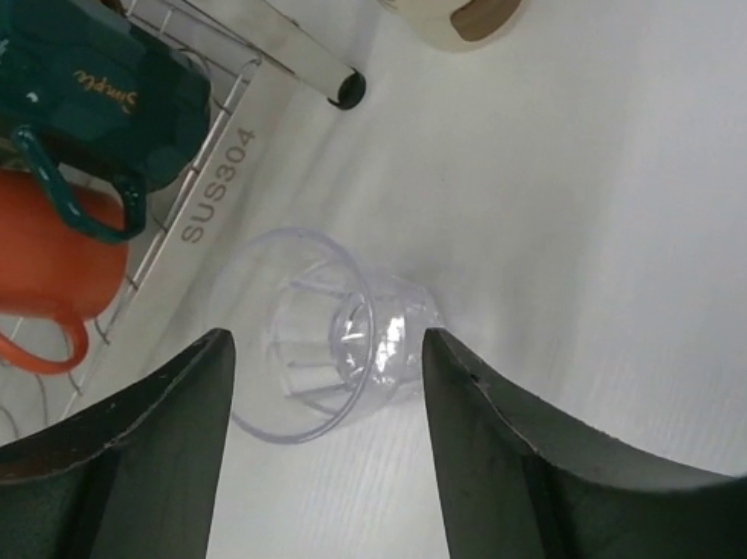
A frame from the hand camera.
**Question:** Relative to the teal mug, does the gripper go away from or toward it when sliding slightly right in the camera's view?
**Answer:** Away from.

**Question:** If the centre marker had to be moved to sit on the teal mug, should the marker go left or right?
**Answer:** Left.

